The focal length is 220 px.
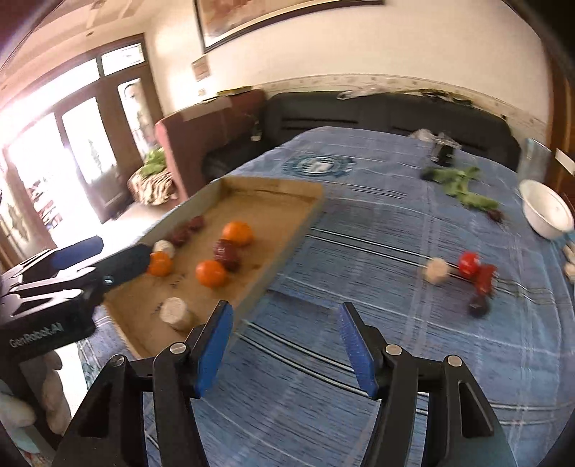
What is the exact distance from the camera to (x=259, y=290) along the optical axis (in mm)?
209

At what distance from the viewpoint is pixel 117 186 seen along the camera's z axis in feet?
7.907

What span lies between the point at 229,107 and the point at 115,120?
2099mm

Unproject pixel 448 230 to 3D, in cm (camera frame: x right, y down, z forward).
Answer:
(22.0, -2.4, 23.5)

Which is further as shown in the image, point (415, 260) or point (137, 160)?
point (137, 160)

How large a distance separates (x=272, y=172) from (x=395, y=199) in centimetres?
25.8

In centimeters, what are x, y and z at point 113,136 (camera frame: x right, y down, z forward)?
(-233.6, -153.1, 206.9)

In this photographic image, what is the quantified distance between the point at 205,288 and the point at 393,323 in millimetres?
200

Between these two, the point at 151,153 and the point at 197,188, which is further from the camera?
the point at 151,153

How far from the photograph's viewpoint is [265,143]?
156.1cm

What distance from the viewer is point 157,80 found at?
2.214m

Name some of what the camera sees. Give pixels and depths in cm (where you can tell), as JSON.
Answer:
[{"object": "darker date", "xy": [478, 309]}, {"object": "red date", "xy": [485, 277]}, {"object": "shiny red tomato-like fruit", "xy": [468, 262], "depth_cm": 17.9}]

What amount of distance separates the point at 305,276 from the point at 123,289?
0.259 metres

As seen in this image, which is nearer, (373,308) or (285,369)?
(285,369)

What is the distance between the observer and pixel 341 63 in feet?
3.706

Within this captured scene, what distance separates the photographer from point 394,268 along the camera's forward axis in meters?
0.224

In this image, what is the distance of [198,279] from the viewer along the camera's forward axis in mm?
226

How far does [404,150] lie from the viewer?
18.64 inches
